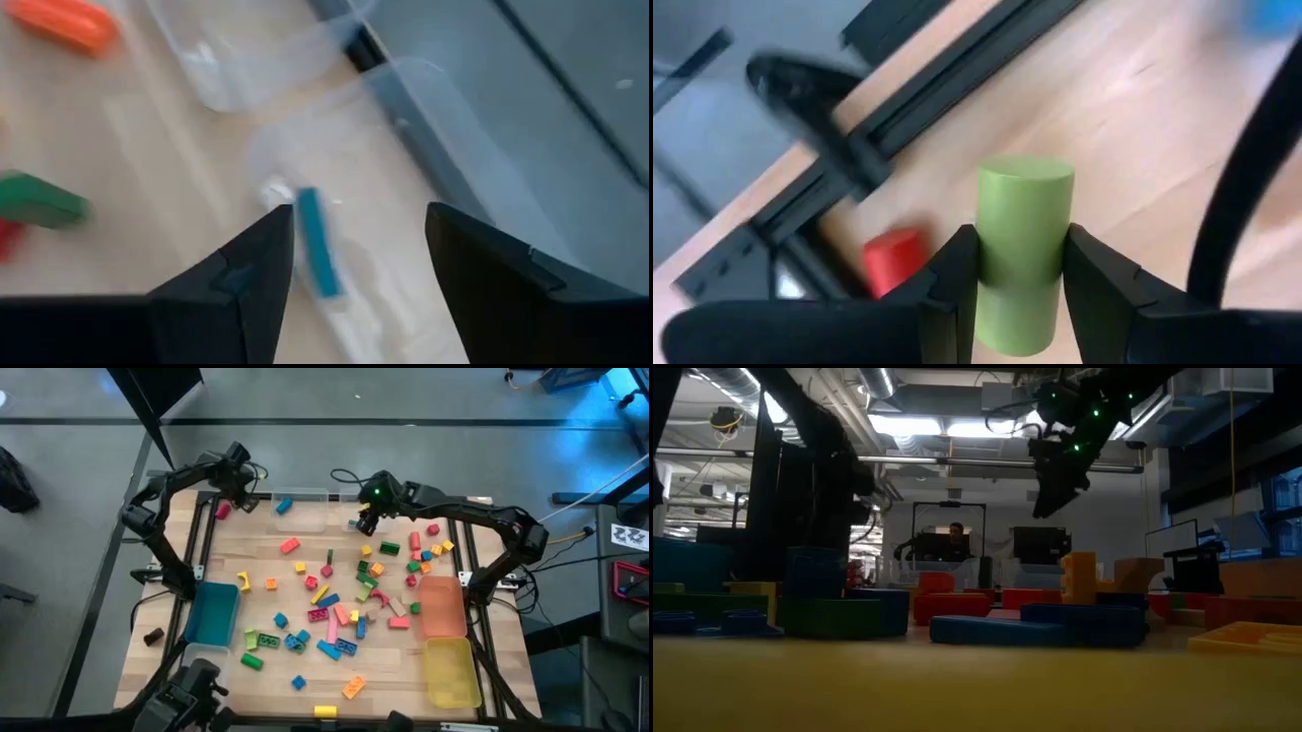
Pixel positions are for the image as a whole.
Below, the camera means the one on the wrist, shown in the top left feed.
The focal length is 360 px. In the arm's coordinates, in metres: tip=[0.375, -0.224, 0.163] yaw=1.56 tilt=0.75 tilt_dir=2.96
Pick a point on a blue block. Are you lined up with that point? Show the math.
Blue block: pixel (318, 250)
Spot straight below the gripper: (309, 269)
Error right in the image ≈ 0.005 m
Error up in the image ≈ 0.012 m
Image right, in the arm's axes = (cos(yaw), sin(yaw)) = (cos(1.56), sin(1.56)) = (0.011, 1.000)
Image up, in the arm's axes = (-sin(yaw), cos(yaw)) = (-1.000, 0.011)
Move = error right · image right + error up · image up = 0.005 · (0.011, 1.000) + 0.012 · (-1.000, 0.011) = (-0.012, 0.005) m
Goal = tip + move = (0.375, -0.224) + (-0.012, 0.005) = (0.363, -0.219) m
Distance to move = √((-0.012)² + 0.005²) = 0.013 m
Lined up (within 0.02 m)? 0.013 < 0.02, so yes
